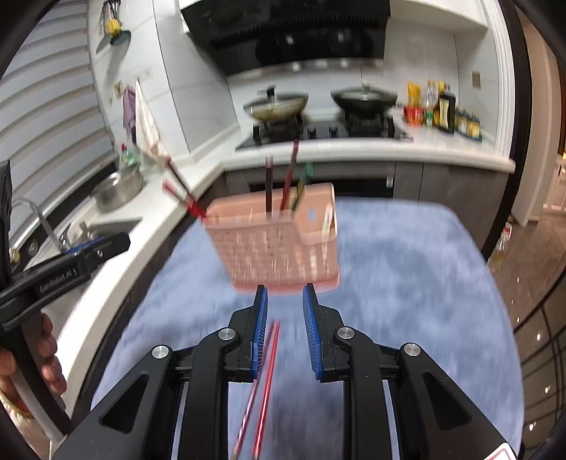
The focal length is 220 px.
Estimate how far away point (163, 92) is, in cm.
63.8
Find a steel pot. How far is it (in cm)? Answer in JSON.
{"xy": [279, 107], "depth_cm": 82.0}
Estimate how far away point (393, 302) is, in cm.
28.7
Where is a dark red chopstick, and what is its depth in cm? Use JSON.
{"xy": [266, 392], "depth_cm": 22.6}
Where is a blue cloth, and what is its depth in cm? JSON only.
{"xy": [415, 280], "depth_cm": 30.3}
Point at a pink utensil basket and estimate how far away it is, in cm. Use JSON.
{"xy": [286, 251], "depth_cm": 29.8}
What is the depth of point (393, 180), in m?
0.75
